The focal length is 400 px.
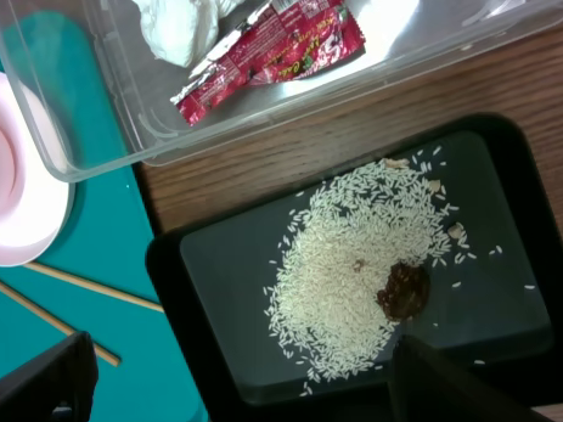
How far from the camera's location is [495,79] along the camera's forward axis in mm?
271

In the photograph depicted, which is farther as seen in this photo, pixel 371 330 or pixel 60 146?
pixel 371 330

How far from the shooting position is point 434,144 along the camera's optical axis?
0.931 ft

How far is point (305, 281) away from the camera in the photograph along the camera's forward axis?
0.314 meters

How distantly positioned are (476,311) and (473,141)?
12.2 cm

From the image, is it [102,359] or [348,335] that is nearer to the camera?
[348,335]

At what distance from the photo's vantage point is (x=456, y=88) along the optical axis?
27.7 centimetres

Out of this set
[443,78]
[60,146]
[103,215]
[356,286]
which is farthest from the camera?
[103,215]

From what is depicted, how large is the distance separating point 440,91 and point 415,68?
0.077ft

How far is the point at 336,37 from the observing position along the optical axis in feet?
0.868

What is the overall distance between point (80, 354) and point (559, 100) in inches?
11.96

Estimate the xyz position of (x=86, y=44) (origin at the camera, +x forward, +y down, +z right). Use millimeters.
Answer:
(314, -140, -163)

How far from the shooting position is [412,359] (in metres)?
0.086

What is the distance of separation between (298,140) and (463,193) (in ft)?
0.399

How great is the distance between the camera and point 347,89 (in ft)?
0.951

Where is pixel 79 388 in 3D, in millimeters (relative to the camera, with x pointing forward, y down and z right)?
(82, 39, -44)

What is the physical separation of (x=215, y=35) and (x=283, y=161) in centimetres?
10.5

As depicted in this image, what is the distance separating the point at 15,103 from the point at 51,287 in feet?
0.598

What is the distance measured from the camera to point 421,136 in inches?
10.71

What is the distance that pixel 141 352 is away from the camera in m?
0.369

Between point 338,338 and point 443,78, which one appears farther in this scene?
point 338,338

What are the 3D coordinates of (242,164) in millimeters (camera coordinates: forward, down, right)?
(317, -37, -32)

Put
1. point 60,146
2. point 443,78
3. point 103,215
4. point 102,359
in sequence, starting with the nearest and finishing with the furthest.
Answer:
point 60,146
point 443,78
point 103,215
point 102,359
